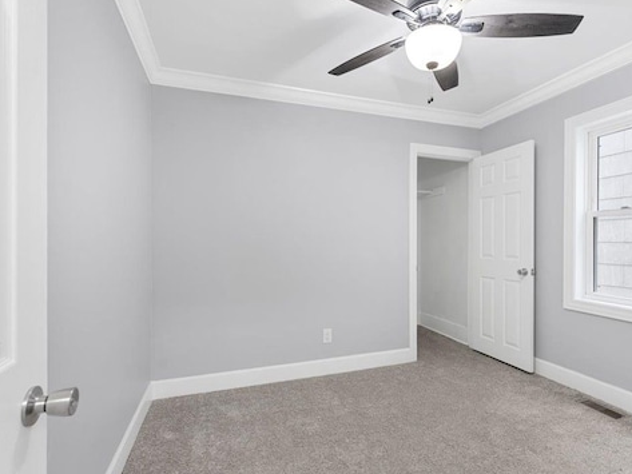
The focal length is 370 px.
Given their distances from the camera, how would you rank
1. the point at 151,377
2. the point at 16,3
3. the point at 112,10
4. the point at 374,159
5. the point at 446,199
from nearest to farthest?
the point at 16,3 < the point at 112,10 < the point at 151,377 < the point at 374,159 < the point at 446,199

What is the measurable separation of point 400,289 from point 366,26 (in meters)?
2.35

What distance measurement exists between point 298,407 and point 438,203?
321cm

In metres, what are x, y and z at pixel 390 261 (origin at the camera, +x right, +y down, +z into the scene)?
(0.76, 0.24, 3.65)

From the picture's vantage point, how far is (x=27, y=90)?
2.29 ft

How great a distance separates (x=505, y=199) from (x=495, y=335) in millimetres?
1383

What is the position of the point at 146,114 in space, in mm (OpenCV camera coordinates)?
(-1243, -914, 2893)

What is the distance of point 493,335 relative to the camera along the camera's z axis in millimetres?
3679

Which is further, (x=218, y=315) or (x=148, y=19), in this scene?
(x=218, y=315)

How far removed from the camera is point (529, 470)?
1.91 meters

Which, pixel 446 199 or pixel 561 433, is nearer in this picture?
pixel 561 433

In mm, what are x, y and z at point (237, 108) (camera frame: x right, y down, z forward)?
(-655, -1095, 3252)

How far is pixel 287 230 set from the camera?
11.0ft

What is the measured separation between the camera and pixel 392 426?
2.44 meters

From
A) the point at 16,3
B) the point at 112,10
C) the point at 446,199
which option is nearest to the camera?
the point at 16,3

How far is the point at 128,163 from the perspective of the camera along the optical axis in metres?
2.30

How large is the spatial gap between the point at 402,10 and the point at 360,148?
6.20ft

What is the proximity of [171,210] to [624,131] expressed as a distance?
3.61 metres

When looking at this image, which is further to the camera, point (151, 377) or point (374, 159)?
point (374, 159)

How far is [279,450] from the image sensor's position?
223cm

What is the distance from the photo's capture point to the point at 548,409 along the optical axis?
2.57 metres

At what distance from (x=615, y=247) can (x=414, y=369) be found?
198 cm

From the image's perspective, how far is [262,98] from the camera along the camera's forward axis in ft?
10.8
